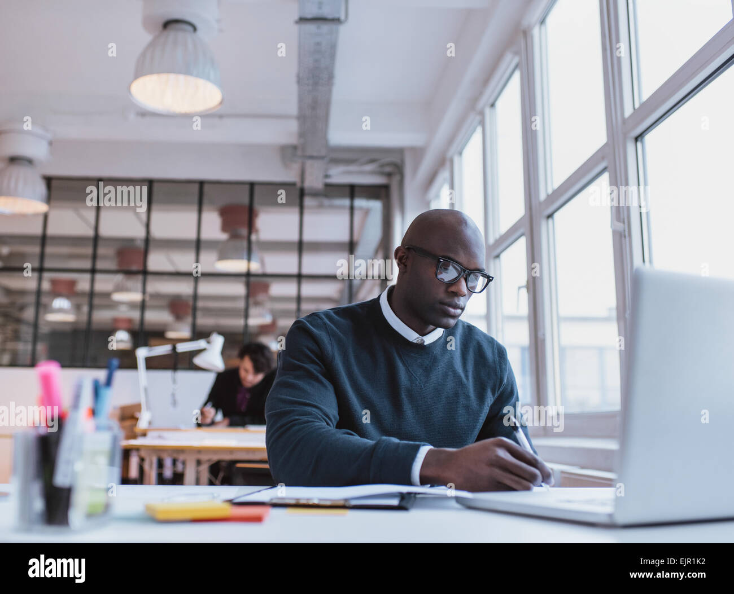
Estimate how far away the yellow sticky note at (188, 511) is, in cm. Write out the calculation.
Opposite edges: (146, 512), (231, 510)
Actual span across the view ≈ 8.7 cm
Span in pixels = sqrt((231 - 146)^2 + (512 - 510)^2) = 85 px
Focal length ≈ 670 px
Depth = focal length * actual span / span in pixels = 670 * 8.7 / 85 = 68.6 cm
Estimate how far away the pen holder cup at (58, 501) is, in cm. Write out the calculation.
Opposite edges: (61, 431), (61, 529)
Actual span across the view ≈ 9.2 cm
Span in pixels = 529 - 431 = 98 px
Depth = focal length * actual span / span in pixels = 670 * 9.2 / 98 = 62.9 cm
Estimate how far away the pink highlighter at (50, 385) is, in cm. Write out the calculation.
Opposite edges: (49, 360), (53, 414)
Actual span across the view ≈ 5.1 cm
Span in pixels = sqrt((53 - 49)^2 + (414 - 360)^2) = 54 px
Depth = focal length * actual span / span in pixels = 670 * 5.1 / 54 = 63.3 cm
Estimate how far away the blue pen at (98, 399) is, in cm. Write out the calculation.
Opposite edges: (98, 379), (98, 419)
Actual span across the view ≈ 3.9 cm
Span in pixels = 419 - 379 = 40 px
Depth = focal length * actual span / span in pixels = 670 * 3.9 / 40 = 65.3 cm
